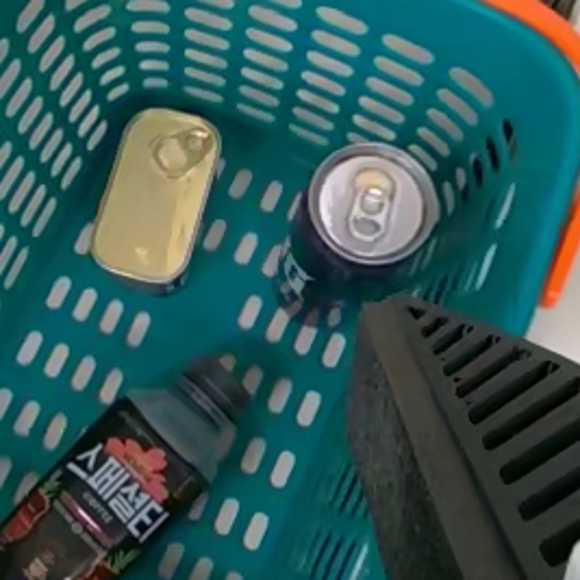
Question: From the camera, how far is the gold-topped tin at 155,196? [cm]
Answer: Depth: 47.5 centimetres.

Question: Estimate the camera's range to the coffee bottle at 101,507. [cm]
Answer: It's 41.3 centimetres away.

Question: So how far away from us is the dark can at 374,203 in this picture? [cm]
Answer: Around 36.3 centimetres.

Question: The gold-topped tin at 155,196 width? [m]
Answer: roughly 0.056 metres

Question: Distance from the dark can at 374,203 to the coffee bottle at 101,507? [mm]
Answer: roughly 196 millimetres

